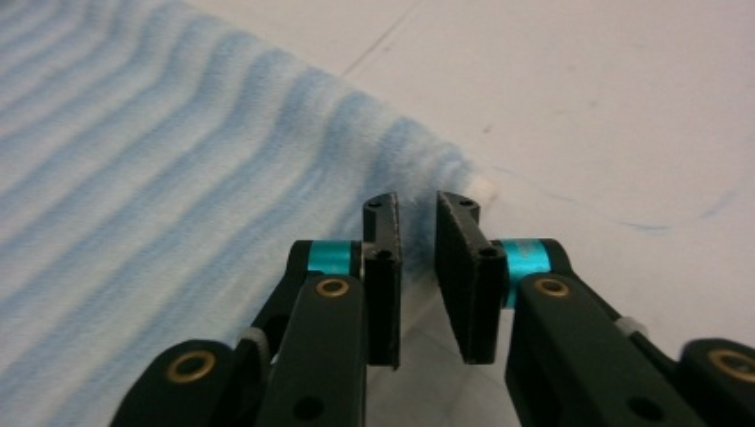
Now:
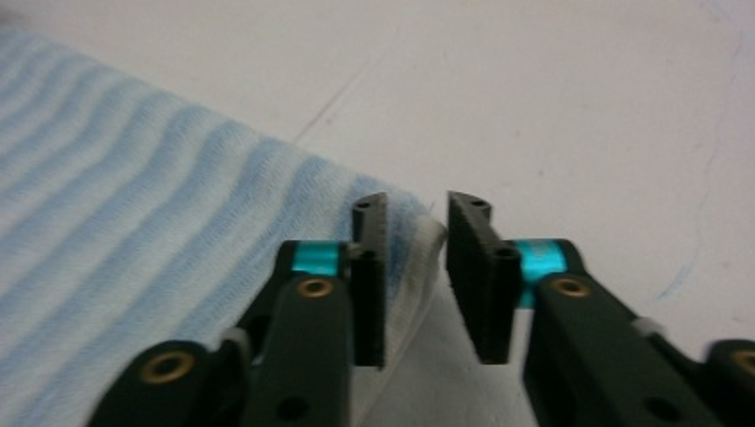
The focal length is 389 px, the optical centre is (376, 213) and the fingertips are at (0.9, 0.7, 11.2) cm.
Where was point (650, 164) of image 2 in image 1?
[700, 102]
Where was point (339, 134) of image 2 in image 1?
[394, 62]
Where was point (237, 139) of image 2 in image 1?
[286, 64]
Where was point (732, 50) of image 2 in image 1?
out of view
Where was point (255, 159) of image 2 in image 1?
[301, 85]
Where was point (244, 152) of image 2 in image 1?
[291, 77]
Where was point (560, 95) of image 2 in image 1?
[612, 35]
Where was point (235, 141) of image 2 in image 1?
[284, 66]
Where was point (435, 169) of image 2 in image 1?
[483, 108]
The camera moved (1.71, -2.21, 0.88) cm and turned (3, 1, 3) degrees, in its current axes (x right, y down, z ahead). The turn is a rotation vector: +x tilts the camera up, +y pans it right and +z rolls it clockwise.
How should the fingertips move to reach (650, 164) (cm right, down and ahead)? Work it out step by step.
In image 1: (700, 102)
Lens distortion: small
Without the rotation = (700, 102) rotated by (-3, -1, -3) degrees = (679, 109)
Parallax in y = 109 - 164 = -55 px
Pixels from centre = 109 - 213 = -104 px
Depth = (focal length * move down - pixels from centre * move ahead) / parallax = (389 * (-2.21) - (-104) * 0.88) / (-55) = (-859.69 - (-91.52)) / (-55) = -768.17 / (-55) = 14.0 cm
Right of the camera = (x - centre x) * depth / focal length = (650 - 376) * 14.0 / 389 = 9.9 cm
Down from the camera = (y - centre y) * depth / focal length = (164 - 213) * 14.0 / 389 = -1.8 cm
Offset = (right, down, depth) - fingertips = (9.9, -1.8, 14.0) - (0.9, 0.7, 11.2) = (9.0, -2.5, 2.8) cm
Between the fingers? no
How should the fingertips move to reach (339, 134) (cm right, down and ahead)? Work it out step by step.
In image 1: (394, 62)
Lens distortion: small
Without the rotation = (394, 62) rotated by (-3, -1, -3) degrees = (380, 85)
Parallax in y = 85 - 134 = -49 px
Pixels from centre = 85 - 213 = -128 px
Depth = (focal length * move down - pixels from centre * move ahead) / parallax = (389 * (-2.21) - (-128) * 0.88) / (-49) = (-859.69 - (-112.64)) / (-49) = -747.05 / (-49) = 15.2 cm
Right of the camera = (x - centre x) * depth / focal length = (339 - 376) * 15.2 / 389 = -1.4 cm
Down from the camera = (y - centre y) * depth / focal length = (134 - 213) * 15.2 / 389 = -3.1 cm
Offset = (right, down, depth) - fingertips = (-1.4, -3.1, 15.2) - (0.9, 0.7, 11.2) = (-2.3, -3.8, 4.0) cm
Between the fingers? no
